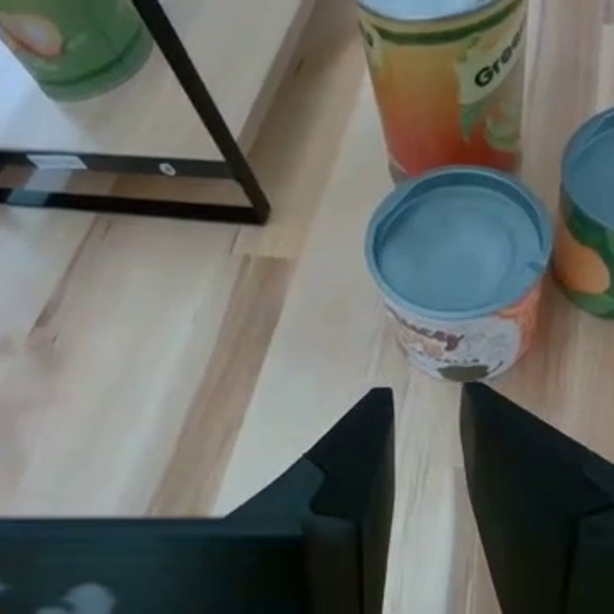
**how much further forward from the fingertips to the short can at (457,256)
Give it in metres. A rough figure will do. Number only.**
0.10

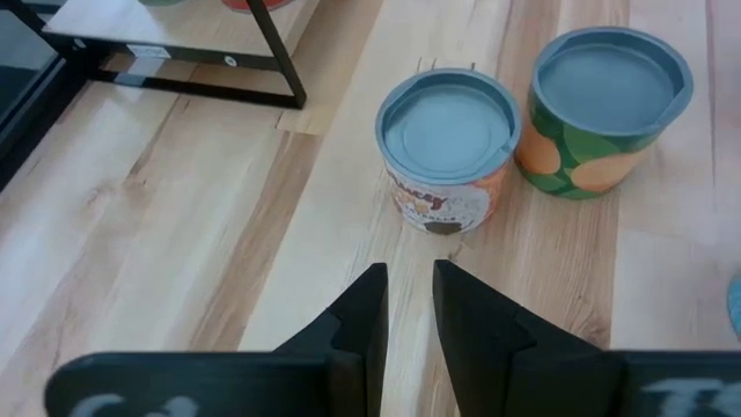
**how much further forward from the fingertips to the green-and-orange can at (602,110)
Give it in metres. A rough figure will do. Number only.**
0.08

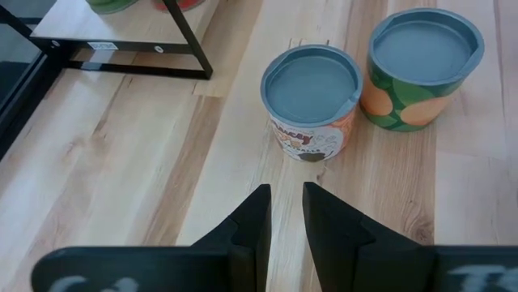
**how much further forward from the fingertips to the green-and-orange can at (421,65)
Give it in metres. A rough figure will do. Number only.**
0.08

